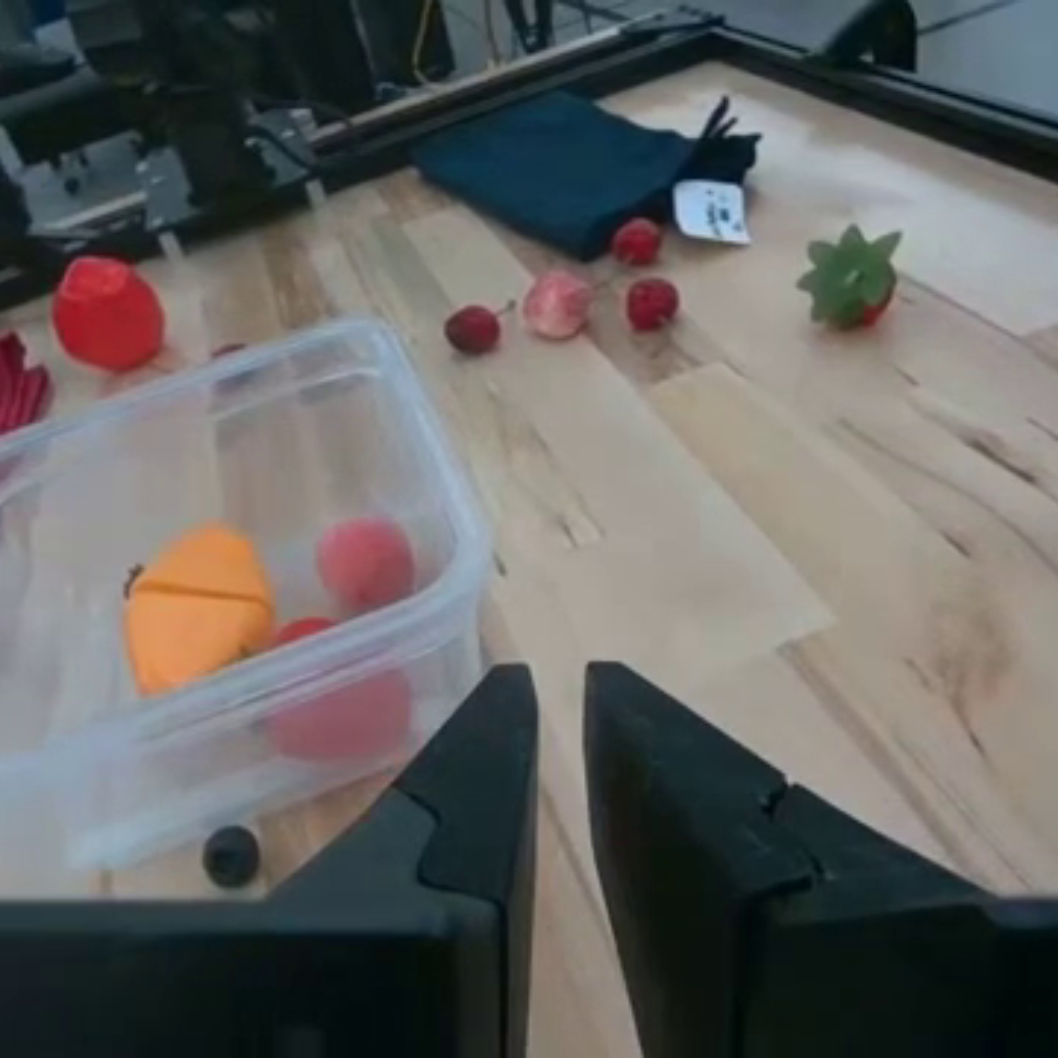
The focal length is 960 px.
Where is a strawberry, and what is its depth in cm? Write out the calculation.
Pixel: (847, 280)
Opposite edges: (841, 328), (853, 226)
Span in pixels = √((853 - 841)² + (328 - 226)²) = 103 px
Real span ≈ 3.9 cm
Distance from the camera = focal length × real span / span in pixels = 960 × 3.9 / 103 = 36.3 cm
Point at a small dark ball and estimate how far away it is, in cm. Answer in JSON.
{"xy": [233, 853], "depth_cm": 25.3}
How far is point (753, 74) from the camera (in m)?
0.65
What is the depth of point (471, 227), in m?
0.57
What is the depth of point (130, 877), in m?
0.27
